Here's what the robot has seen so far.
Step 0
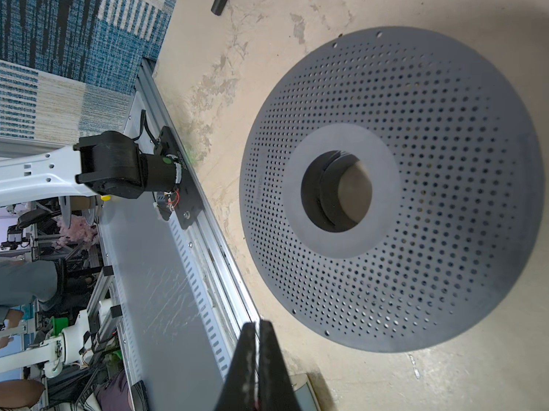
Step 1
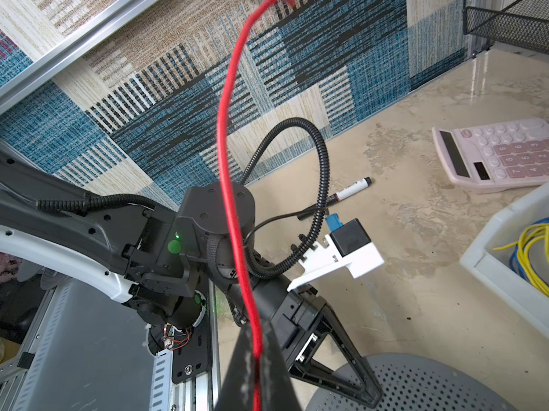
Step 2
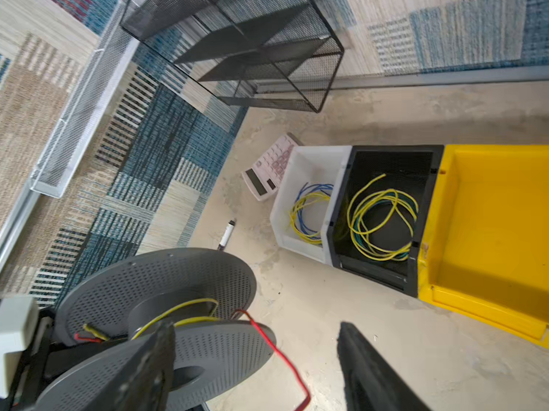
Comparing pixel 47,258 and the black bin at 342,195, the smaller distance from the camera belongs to the black bin at 342,195.
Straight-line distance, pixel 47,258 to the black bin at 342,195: 71.5 centimeters.
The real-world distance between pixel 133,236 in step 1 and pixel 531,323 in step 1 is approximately 39.7 centimeters.
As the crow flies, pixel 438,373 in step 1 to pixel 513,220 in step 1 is 16.9 centimeters.
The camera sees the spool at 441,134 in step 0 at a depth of 13.7 centimeters.
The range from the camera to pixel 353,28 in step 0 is 23.4 centimeters.
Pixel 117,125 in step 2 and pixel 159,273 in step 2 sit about 55.6 centimeters from each other.
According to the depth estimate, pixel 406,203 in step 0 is 14.9 centimeters from the camera.
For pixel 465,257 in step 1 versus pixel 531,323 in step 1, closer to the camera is pixel 531,323 in step 1.
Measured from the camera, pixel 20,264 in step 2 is 55.0 centimeters away.
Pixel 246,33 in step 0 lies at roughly 32.8 centimeters from the camera.
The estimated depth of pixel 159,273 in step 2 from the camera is 21.5 centimeters.
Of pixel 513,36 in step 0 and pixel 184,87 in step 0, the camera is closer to pixel 513,36 in step 0.
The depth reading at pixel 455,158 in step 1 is 38.4 centimeters.
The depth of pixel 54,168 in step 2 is 48.1 centimeters.
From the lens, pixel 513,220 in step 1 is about 27.8 centimeters away.
